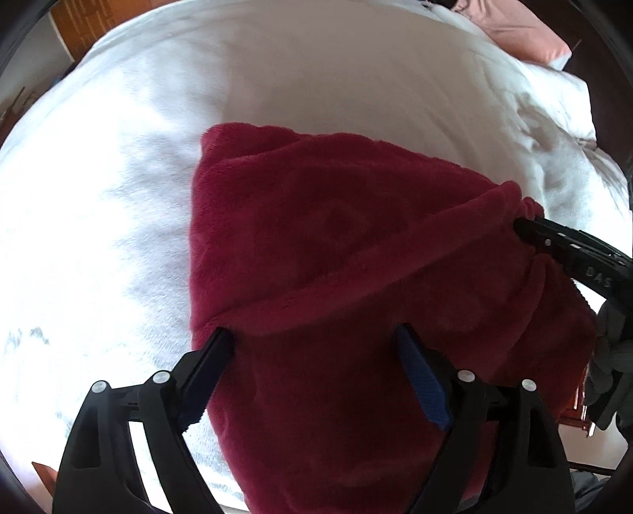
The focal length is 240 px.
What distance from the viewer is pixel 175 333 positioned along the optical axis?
0.537 ft

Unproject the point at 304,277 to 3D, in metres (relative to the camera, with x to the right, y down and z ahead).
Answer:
(-0.006, 0.008, 0.126)

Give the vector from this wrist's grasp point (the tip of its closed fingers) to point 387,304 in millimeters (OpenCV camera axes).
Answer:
(41, -11, 1)

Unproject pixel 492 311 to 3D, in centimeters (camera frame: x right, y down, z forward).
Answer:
(12.5, 3.5, 13.7)

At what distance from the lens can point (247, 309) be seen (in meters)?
0.121

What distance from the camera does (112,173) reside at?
17.0 centimetres

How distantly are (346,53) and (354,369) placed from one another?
0.323 meters

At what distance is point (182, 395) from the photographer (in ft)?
0.220

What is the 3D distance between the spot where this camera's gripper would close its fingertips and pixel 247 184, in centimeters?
8.8

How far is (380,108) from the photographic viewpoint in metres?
0.206

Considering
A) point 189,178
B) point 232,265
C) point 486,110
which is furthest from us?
point 486,110

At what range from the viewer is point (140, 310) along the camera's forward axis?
164mm

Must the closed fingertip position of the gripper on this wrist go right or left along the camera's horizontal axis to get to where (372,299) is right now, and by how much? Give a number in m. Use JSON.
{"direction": "right", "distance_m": 0.031}

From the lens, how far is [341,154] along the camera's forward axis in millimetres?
142

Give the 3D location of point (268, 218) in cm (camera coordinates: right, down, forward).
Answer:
(-2.5, -2.3, 12.8)

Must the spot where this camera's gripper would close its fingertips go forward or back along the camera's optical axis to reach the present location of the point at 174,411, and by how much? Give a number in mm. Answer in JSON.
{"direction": "back", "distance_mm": 71}

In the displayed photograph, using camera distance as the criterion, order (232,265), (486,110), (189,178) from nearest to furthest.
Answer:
(232,265) < (189,178) < (486,110)

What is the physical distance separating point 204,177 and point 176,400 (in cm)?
12.2

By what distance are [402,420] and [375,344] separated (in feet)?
0.166

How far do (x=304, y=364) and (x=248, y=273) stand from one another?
2.22 inches

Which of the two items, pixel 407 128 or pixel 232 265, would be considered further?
pixel 407 128

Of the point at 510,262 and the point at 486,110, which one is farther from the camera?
the point at 486,110

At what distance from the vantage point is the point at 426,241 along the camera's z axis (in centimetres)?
12.8

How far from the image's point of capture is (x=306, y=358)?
12.3 centimetres

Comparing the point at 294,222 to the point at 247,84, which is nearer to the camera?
the point at 294,222

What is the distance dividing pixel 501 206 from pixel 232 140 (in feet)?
0.600

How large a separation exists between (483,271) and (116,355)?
1.009 ft
